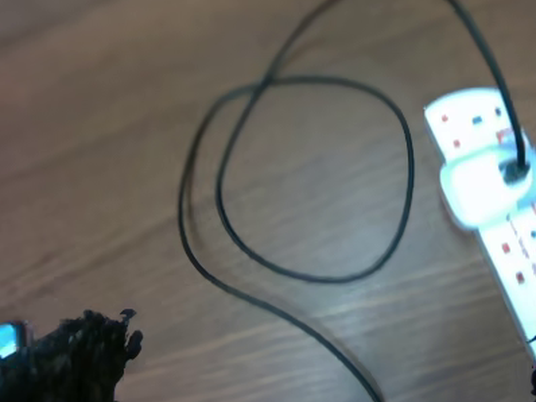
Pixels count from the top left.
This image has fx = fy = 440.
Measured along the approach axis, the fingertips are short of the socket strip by 189 mm.
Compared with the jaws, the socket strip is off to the right.
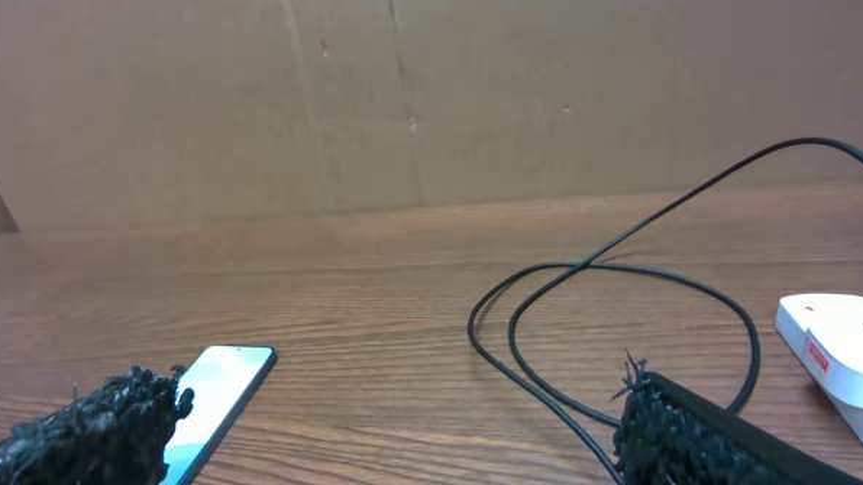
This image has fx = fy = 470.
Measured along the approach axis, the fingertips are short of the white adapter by 122 mm.
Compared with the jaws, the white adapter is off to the right.
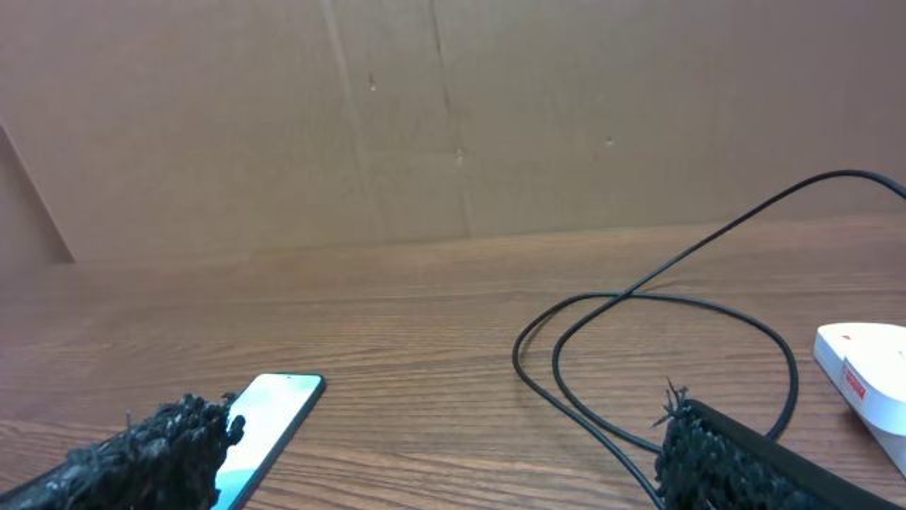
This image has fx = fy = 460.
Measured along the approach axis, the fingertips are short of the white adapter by 128 mm.
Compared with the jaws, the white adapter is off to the right.
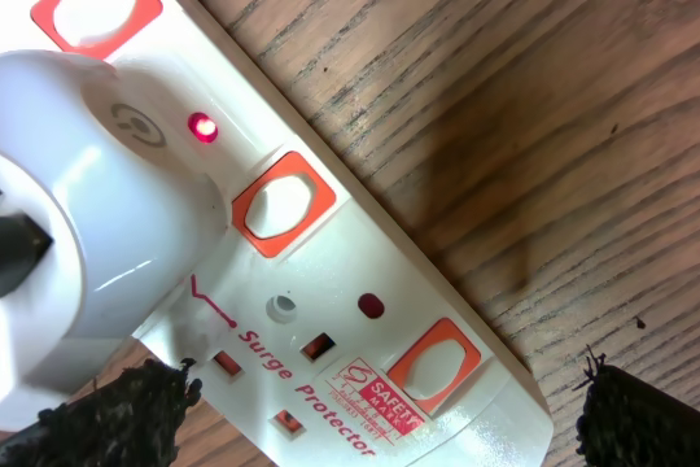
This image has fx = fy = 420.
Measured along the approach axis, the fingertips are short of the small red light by 20 mm.
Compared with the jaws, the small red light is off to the left.
